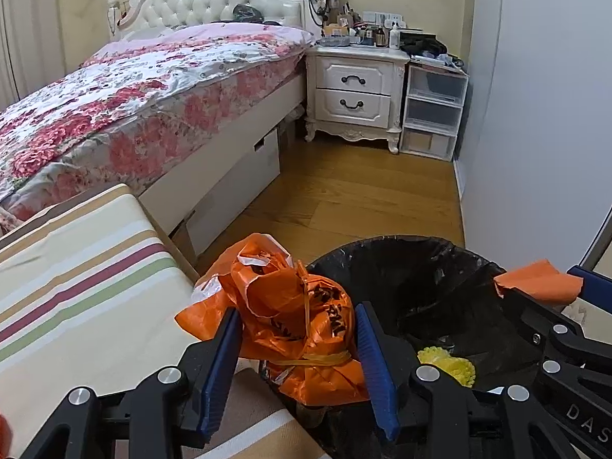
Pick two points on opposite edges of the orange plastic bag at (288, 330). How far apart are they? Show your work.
Physical size ≈ 3.9 cm
Edge pixels: (267, 364), (323, 277)
Size in pixels = sqrt((323 - 267)^2 + (364 - 277)^2) = 103 px
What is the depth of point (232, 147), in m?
1.061
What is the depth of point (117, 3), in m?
1.814
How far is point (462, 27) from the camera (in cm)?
138.3
